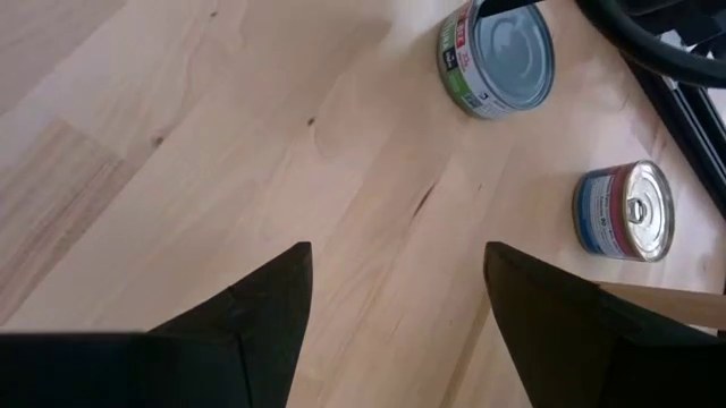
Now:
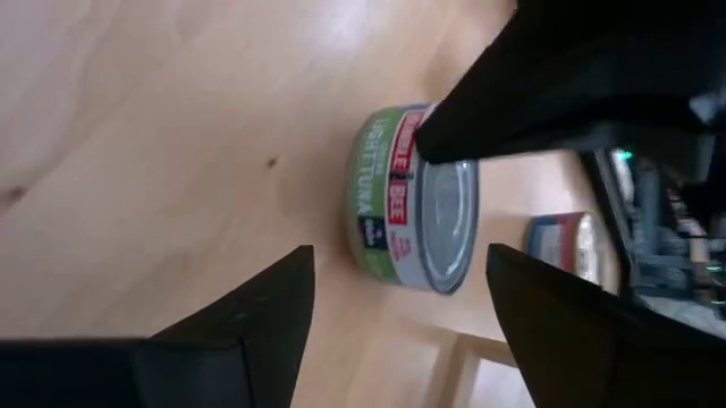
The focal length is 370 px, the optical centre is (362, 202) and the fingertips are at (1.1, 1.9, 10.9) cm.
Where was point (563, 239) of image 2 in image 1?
[612, 189]
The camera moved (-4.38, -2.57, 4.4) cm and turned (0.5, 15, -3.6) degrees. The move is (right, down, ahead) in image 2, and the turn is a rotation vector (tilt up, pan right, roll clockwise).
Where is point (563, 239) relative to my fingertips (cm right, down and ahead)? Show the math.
Match in image 1: (612, 189)
Lens distortion: small
Corrected for the turn = (612, 189) rotated by (-0.5, -15, 3.6) degrees = (490, 205)
Parallax in x = 490 - 563 = -73 px
Pixels from centre = 490 - 362 = 128 px
Depth = (focal length * move right - pixels from centre * move ahead) / parallax = (370 * (-4.38) - 128 * 4.4) / (-73) = (-1620.6 - 563.2) / (-73) = -2183.8 / (-73) = 29.9 cm
Right of the camera: about 16.4 cm
Down from the camera: about 3.0 cm
Offset = (right, down, depth) - fingertips = (16.4, 3.0, 29.9) - (1.1, 1.9, 10.9) = (15.3, 1.1, 19.0) cm
Would closing now pinch that exact spot? no
